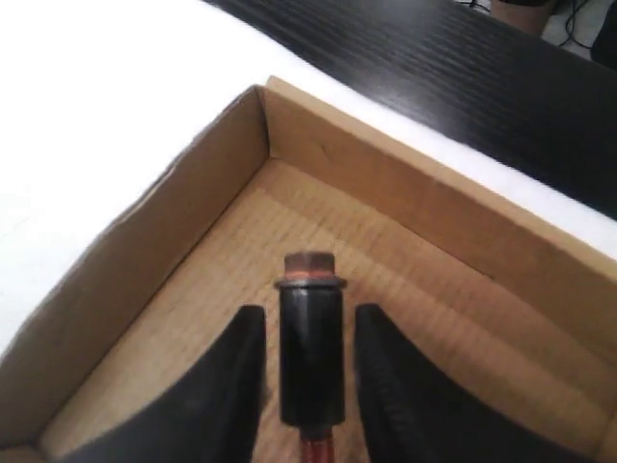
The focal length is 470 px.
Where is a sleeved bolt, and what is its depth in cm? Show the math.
Location: (311, 357)
Edges: (280, 356), (343, 356)
Span in the image = 343 - 280 = 63 px
True span ≈ 1.5 cm
Depth = focal length · true span / span in the image = 470 · 1.5 / 63 = 11.2 cm
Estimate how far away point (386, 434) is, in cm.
8.7
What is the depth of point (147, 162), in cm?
19.6
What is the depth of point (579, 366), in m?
0.156
